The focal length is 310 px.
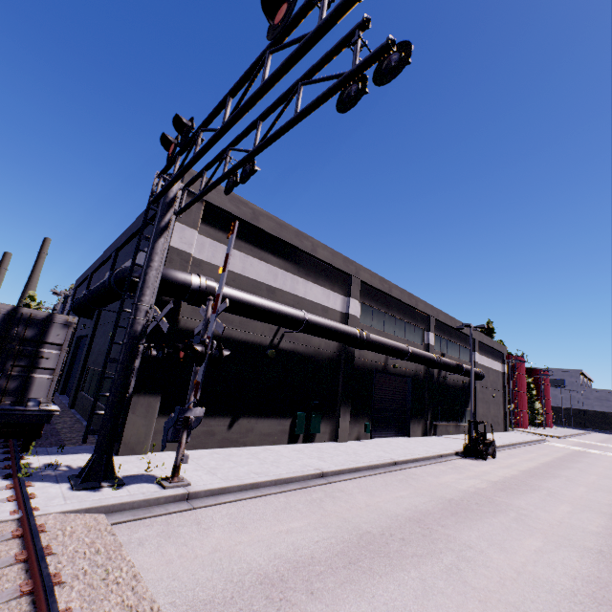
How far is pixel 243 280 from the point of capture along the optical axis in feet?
46.3

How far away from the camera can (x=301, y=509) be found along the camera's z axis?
823cm

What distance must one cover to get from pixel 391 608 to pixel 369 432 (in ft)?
47.6

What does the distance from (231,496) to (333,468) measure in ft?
15.1

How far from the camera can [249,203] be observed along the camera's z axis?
14.4m

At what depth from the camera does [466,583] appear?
5770 mm

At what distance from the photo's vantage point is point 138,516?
6.62m

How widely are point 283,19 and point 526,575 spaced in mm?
10915

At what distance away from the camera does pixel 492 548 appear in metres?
7.34

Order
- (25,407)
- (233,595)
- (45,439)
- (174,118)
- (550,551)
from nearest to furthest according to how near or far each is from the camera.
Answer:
(233,595) → (174,118) → (550,551) → (25,407) → (45,439)

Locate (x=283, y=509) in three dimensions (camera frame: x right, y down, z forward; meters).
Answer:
(-0.59, 5.37, 8.09)

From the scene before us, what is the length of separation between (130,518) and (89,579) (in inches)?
88.3

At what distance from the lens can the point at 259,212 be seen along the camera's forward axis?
14.8m

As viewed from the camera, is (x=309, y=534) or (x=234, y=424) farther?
(x=234, y=424)

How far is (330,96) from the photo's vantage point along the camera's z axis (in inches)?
202

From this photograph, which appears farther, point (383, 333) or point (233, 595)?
point (383, 333)

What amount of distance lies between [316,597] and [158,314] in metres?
7.82

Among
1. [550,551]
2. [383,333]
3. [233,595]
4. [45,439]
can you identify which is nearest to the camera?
[233,595]

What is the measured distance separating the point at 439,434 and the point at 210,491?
23.7 metres

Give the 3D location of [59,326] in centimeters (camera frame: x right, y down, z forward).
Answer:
(-736, 61, 914)

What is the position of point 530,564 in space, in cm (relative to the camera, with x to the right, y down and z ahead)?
(497, 573, 678)

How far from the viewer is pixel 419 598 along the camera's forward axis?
520cm

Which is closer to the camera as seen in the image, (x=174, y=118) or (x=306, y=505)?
(x=174, y=118)
